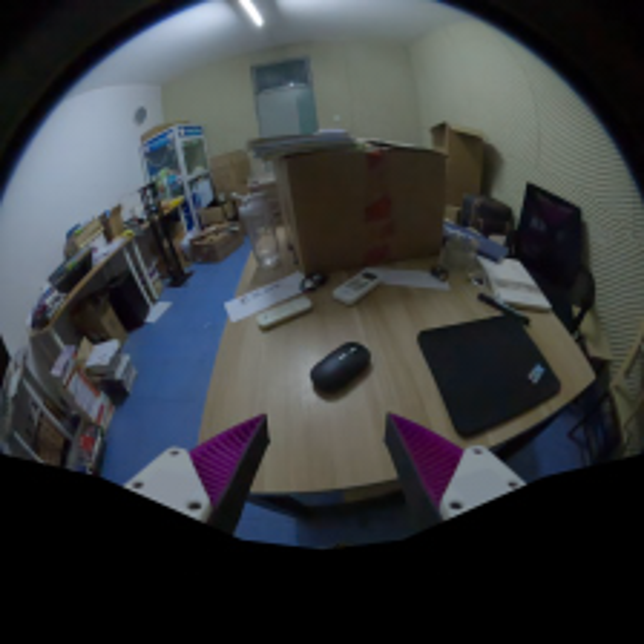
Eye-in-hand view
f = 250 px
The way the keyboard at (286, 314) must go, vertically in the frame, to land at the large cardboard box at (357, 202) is up.
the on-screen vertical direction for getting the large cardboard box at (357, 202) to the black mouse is down
